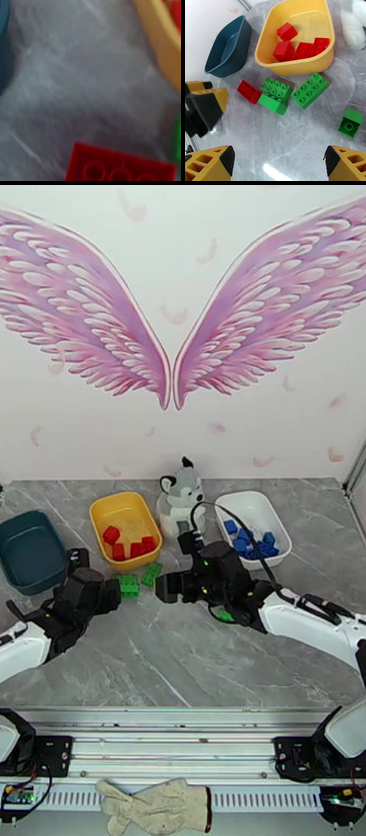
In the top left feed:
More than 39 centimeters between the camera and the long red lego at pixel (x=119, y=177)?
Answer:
No
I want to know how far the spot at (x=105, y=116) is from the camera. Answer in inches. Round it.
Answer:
8 inches
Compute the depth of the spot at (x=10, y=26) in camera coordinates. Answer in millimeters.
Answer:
234 millimeters
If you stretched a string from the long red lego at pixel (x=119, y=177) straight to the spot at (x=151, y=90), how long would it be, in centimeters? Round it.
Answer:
7 centimeters
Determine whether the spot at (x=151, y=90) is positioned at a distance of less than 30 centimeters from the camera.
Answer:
Yes
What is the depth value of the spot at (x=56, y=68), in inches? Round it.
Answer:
9 inches
